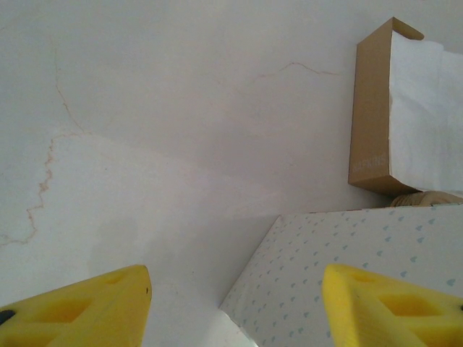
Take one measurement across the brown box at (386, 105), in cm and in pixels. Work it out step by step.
Actual size ≈ 21.2 cm
Opposite edges: (382, 193), (390, 19)
Apparent size = √((390 − 382)² + (193 − 19)²) = 174 px
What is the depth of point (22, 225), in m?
0.220
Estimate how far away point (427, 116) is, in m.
0.352
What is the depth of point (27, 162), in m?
0.229
